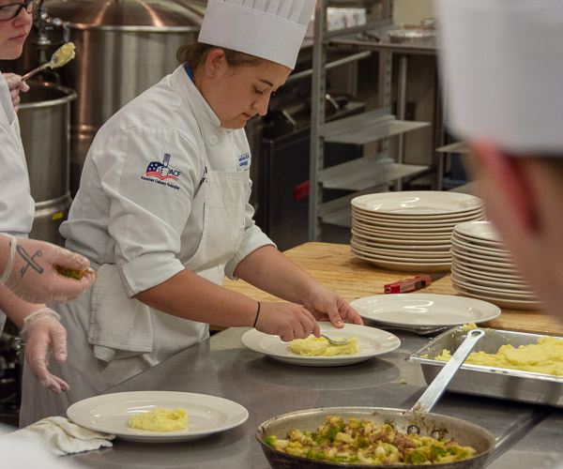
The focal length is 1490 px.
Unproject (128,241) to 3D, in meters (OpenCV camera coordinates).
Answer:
(-0.34, 0.02, 3.29)

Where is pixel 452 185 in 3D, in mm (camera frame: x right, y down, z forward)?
(1201, -346, 10435)

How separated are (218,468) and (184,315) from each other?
1049 millimetres

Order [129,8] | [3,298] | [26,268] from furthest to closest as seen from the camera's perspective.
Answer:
[129,8] → [3,298] → [26,268]

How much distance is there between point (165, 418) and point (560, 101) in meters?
1.93

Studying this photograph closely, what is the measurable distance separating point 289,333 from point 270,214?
554 centimetres

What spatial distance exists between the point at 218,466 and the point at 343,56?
820 cm

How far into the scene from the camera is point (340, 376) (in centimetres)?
307

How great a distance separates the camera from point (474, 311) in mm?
3723

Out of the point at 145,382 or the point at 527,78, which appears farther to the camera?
the point at 145,382

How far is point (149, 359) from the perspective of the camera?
11.6 feet

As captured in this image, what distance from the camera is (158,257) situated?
3239mm

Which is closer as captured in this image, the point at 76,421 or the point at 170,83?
the point at 76,421

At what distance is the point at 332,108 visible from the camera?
9105 millimetres

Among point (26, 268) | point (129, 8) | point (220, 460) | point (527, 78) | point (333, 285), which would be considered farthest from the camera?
point (129, 8)

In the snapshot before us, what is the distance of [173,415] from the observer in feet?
8.23

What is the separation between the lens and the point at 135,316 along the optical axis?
3.48 m

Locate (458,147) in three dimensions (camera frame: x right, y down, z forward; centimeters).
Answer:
(101, -50, 851)

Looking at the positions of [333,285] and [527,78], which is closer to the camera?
[527,78]

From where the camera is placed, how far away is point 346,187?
8136 millimetres

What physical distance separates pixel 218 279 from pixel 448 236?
3.60 feet

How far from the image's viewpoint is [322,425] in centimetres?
233

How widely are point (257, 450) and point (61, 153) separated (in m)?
4.21
